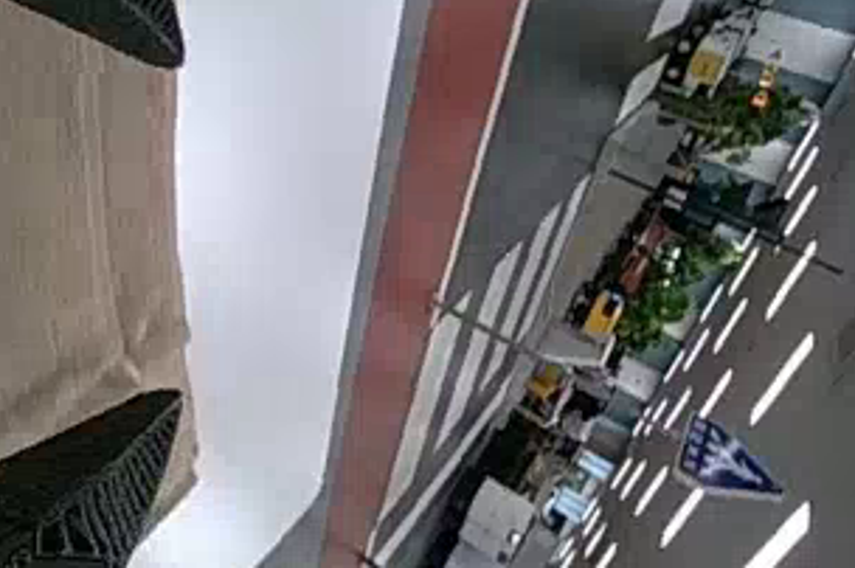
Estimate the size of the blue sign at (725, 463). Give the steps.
Physical size ≈ 48.1 cm
Opposite edges: (683, 447), (780, 484)
Apparent size = sqrt((780 - 683)^2 + (484 - 447)^2) = 104 px
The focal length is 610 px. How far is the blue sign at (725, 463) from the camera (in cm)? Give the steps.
Depth = focal length * physical size / apparent size = 610 * 48.1 / 104 = 282.1 cm
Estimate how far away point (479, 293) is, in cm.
472.1
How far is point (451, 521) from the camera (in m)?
8.817
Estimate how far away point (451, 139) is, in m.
2.884
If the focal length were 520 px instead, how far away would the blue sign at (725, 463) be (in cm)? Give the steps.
Depth = focal length * physical size / apparent size = 520 * 48.1 / 104 = 240.5 cm
